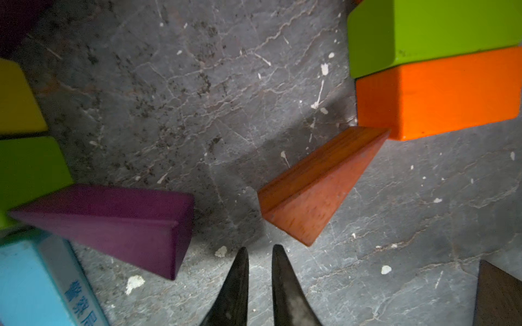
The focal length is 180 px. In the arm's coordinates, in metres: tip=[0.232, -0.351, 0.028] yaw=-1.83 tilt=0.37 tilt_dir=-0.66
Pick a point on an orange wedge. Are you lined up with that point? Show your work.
Orange wedge: at (316, 192)
Going straight down, the gripper lands at: (256, 242)
Error right in the picture ≈ 0.021 m
Error up in the picture ≈ 0.039 m
Picture right, in the arm's axes = (cos(yaw), sin(yaw)) = (cos(-1.83), sin(-1.83)) = (-0.256, -0.967)
Picture up, in the arm's axes = (-sin(yaw), cos(yaw)) = (0.967, -0.256)
Move = error right * picture right + error up * picture up = 0.021 * (-0.256, -0.967) + 0.039 * (0.967, -0.256) = (0.032, -0.030) m
New position = tip + move = (0.232, -0.351) + (0.032, -0.030) = (0.264, -0.381) m
Distance to move = sqrt(0.032^2 + (-0.030)^2) = 0.044 m
Lined up (within 0.02 m)? 0.044 >= 0.02, so no
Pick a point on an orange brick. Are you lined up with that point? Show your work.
Orange brick: at (435, 93)
Going straight down, the gripper lands at: (256, 242)
Error right in the picture ≈ 0.071 m
Error up in the picture ≈ 0.076 m
Picture right, in the arm's axes = (cos(yaw), sin(yaw)) = (cos(-1.83), sin(-1.83)) = (-0.256, -0.967)
Picture up, in the arm's axes = (-sin(yaw), cos(yaw)) = (0.967, -0.256)
Move = error right * picture right + error up * picture up = 0.071 * (-0.256, -0.967) + 0.076 * (0.967, -0.256) = (0.055, -0.088) m
New position = tip + move = (0.232, -0.351) + (0.055, -0.088) = (0.287, -0.439) m
Distance to move = sqrt(0.055^2 + (-0.088)^2) = 0.104 m
Lined up (within 0.02 m)? 0.104 >= 0.02, so no
